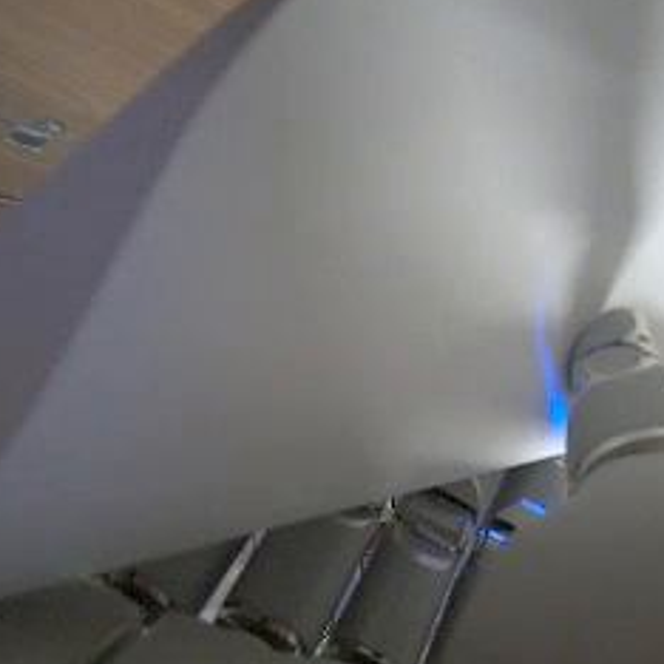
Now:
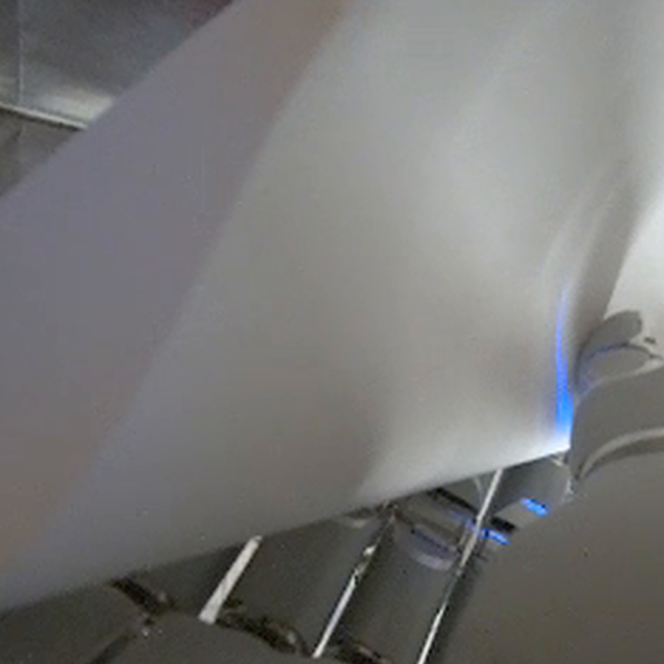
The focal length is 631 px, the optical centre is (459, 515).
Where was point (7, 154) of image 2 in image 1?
out of view
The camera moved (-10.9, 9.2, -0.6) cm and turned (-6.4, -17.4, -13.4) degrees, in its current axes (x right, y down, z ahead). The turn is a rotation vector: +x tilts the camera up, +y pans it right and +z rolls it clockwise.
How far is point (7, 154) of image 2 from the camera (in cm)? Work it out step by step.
Same point in image 1: out of view, so can't triangulate
Depth: about 50.0 cm
